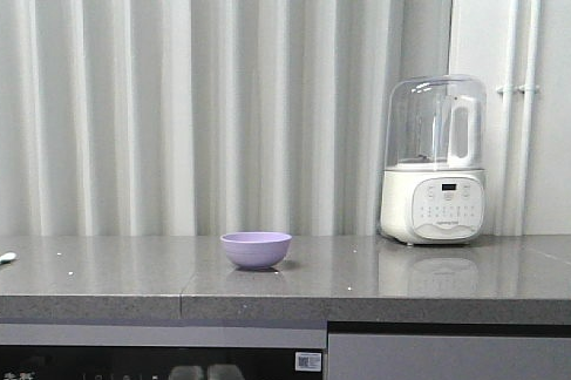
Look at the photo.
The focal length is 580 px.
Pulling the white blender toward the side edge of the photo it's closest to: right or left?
Right
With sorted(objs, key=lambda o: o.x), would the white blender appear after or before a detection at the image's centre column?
After
